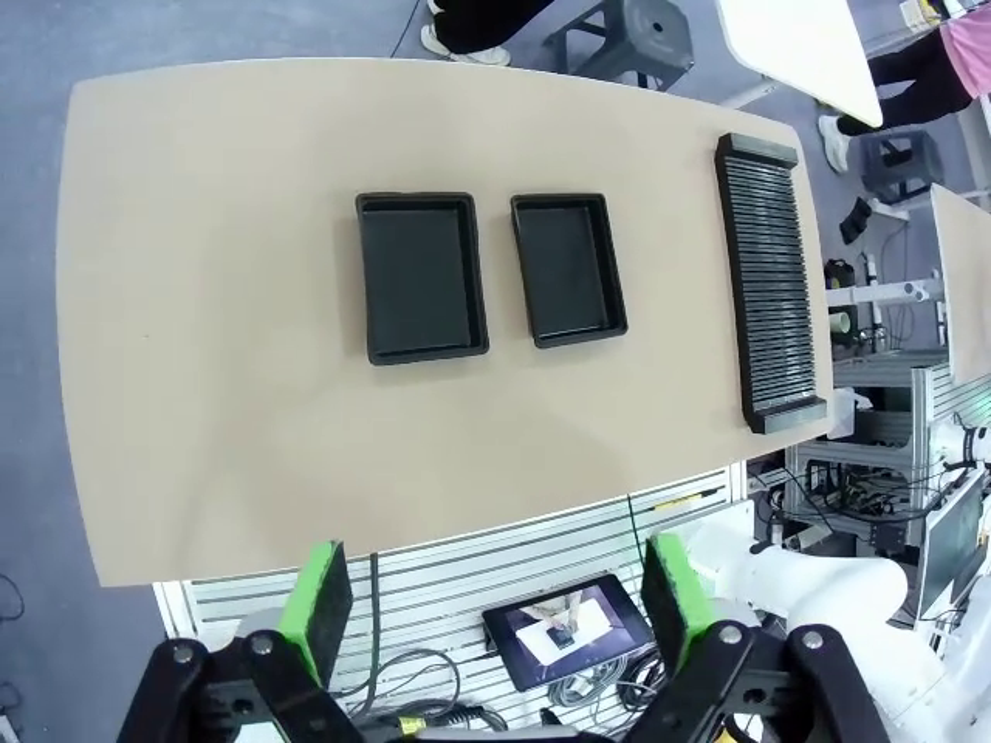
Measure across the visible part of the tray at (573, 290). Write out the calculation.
Physical span ≈ 18.8 cm
Edge pixels: (556, 195), (581, 341)
Apparent span = √((581 − 556)² + (341 − 195)²) = 148 px
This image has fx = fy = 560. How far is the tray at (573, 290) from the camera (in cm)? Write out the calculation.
Depth = focal length × physical span / apparent span = 560 × 18.8 / 148 = 71.1 cm
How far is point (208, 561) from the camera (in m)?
0.55
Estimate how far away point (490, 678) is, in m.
0.83
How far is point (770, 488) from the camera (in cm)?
202.9
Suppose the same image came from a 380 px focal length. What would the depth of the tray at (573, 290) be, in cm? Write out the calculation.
Depth = focal length × physical span / apparent span = 380 × 18.8 / 148 = 48.3 cm
